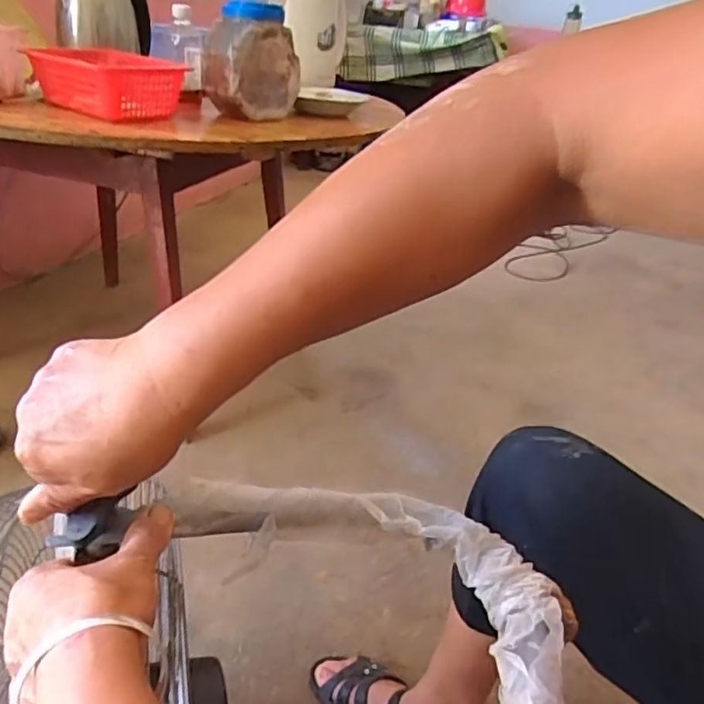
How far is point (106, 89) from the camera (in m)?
0.91
